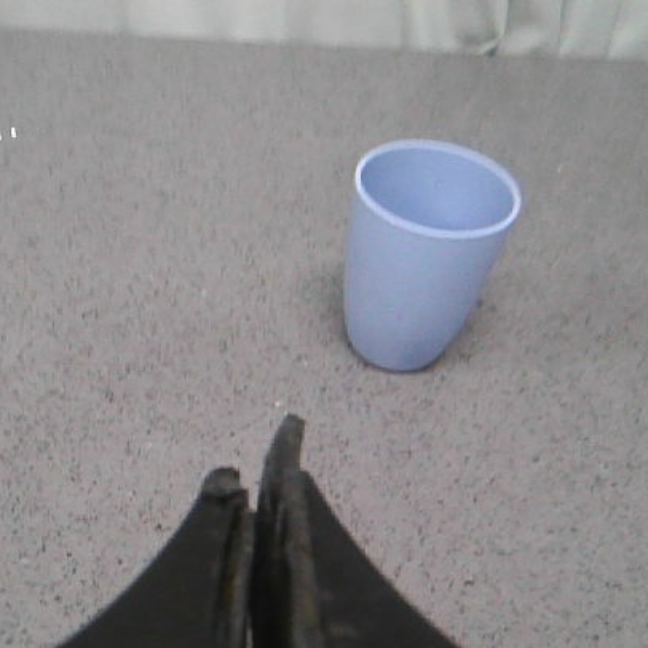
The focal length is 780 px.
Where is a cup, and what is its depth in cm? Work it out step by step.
Position in the image: (434, 208)
Opposite edges: (418, 367), (443, 142)
Apparent size = √((443 − 418)² + (367 − 142)²) = 226 px
Actual size ≈ 11.7 cm
Depth = focal length × actual size ÷ apparent size = 780 × 11.7 ÷ 226 = 40.4 cm
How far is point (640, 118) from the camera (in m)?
0.66
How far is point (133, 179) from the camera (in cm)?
53.9
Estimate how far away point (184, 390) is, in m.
0.41
